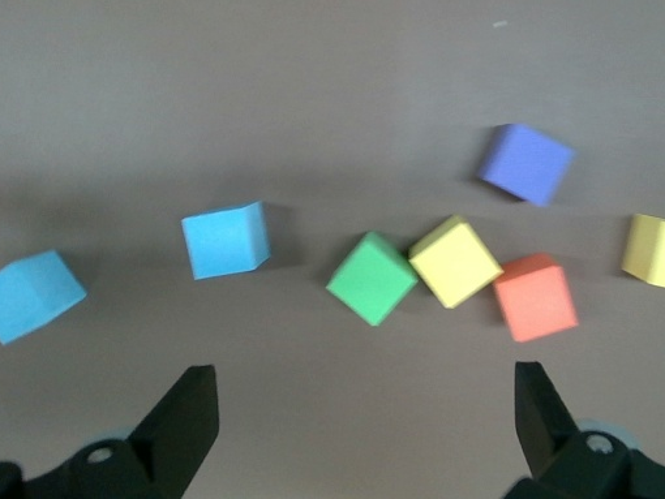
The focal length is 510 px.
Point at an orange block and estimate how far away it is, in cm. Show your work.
Location: (536, 299)
Opposite edges: (521, 258), (547, 335)
Span in the image = √((547 − 521)² + (335 − 258)²) = 81 px
Real span ≈ 8.0 cm
Distance = focal length × real span ÷ span in the image = 510 × 8.0 ÷ 81 = 50.4 cm
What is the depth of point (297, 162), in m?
0.535
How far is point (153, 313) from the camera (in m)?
0.549
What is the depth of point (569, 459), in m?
0.100
